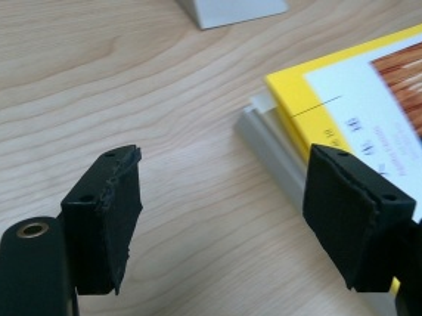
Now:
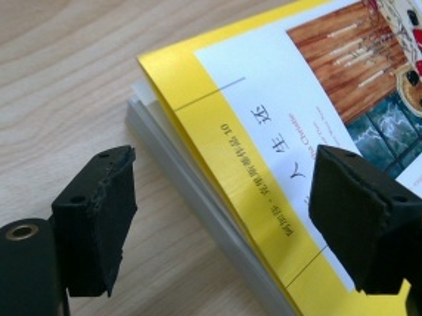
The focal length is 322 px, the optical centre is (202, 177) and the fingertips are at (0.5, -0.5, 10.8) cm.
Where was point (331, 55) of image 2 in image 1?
[406, 82]
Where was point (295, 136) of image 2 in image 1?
[380, 144]
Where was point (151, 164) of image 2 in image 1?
[254, 162]
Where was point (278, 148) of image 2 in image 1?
[367, 151]
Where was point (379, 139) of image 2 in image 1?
out of view
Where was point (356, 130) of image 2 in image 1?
out of view
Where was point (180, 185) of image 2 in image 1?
[281, 178]
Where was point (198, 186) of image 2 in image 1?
[300, 178]
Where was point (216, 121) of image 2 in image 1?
[321, 127]
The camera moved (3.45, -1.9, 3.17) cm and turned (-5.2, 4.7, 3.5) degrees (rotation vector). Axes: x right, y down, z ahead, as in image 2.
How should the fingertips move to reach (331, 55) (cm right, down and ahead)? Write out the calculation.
Match in image 1: (406, 82)
Lens distortion: small
With the camera's turn undone = (406, 82) rotated by (5.2, -4.7, -3.5) degrees = (370, 43)
Parallax in x = 370 - 331 = 39 px
Pixels from centre = 370 - 202 = 168 px
Depth = (focal length * move right - pixels from centre * move ahead) / parallax = (322 * 3.45 - 168 * 3.17) / 39 = (1110.9 - 532.56) / 39 = 578.34 / 39 = 14.8 cm
Right of the camera = (x - centre x) * depth / focal length = (331 - 202) * 14.8 / 322 = 5.9 cm
Down from the camera = (y - centre y) * depth / focal length = (55 - 177) * 14.8 / 322 = -5.6 cm
Offset = (right, down, depth) - fingertips = (5.9, -5.6, 14.8) - (0.5, -0.5, 10.8) = (5.4, -5.1, 4.0) cm
Would the fingertips close on that exact spot? no
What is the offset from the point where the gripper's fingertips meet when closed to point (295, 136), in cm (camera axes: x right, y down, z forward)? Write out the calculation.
Match in image 1: (380, 144)
Lens distortion: small
With the camera's turn undone = (380, 144) rotated by (5.2, -4.7, -3.5) degrees = (346, 106)
Parallax in x = 346 - 295 = 51 px
Pixels from centre = 346 - 202 = 144 px
Depth = (focal length * move right - pixels from centre * move ahead) / parallax = (322 * 3.45 - 144 * 3.17) / 51 = (1110.9 - 456.48) / 51 = 654.42 / 51 = 12.8 cm
Right of the camera = (x - centre x) * depth / focal length = (295 - 202) * 12.8 / 322 = 3.7 cm
Down from the camera = (y - centre y) * depth / focal length = (136 - 177) * 12.8 / 322 = -1.6 cm
Offset = (right, down, depth) - fingertips = (3.7, -1.6, 12.8) - (0.5, -0.5, 10.8) = (3.2, -1.1, 2.0) cm
Would the fingertips close on that exact spot? no
